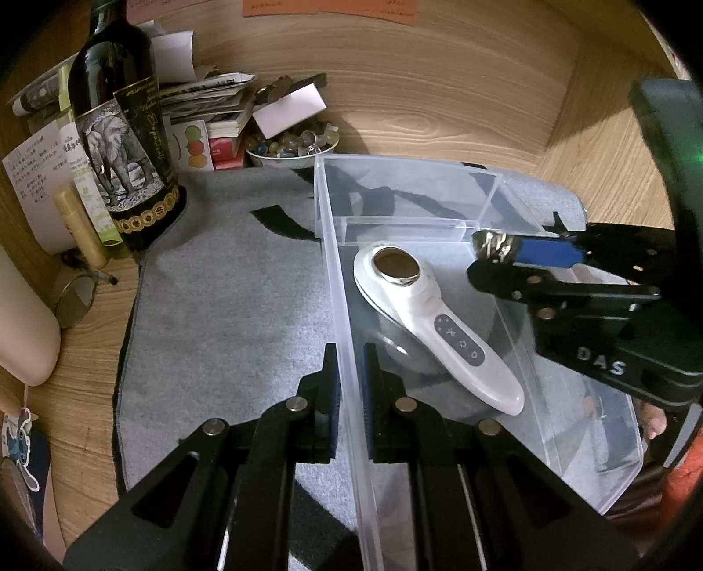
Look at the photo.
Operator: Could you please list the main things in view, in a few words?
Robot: Clear bin, white handheld device, dark bottle, grey cloth, papers, black grippers
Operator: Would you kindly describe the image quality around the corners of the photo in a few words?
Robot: Darkened, with black vignetting
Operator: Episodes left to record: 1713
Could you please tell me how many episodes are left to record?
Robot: There are 1713 episodes left to record.
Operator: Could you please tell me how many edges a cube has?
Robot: A cube has 12 edges.
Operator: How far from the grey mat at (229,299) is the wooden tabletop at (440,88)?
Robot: Estimated: 14.7 inches.
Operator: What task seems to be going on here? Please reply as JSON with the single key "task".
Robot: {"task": "handling items in a clear plastic bin with grippers"}
